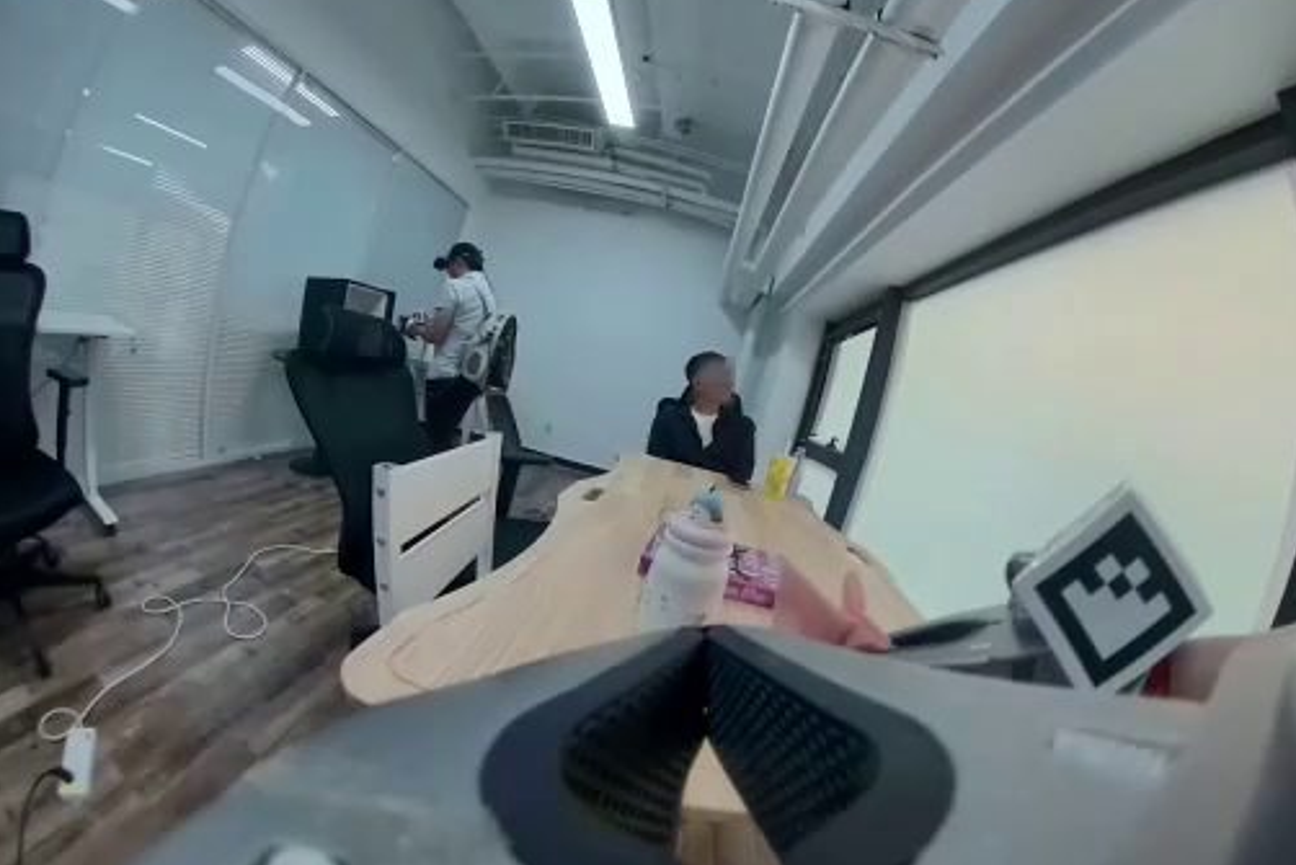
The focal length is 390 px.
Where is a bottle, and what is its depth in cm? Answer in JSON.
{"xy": [695, 548], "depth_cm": 33.6}
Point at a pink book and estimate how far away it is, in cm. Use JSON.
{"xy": [752, 571], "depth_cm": 60.3}
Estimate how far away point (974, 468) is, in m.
1.031
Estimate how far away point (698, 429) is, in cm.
169.2
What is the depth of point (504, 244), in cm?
353.6
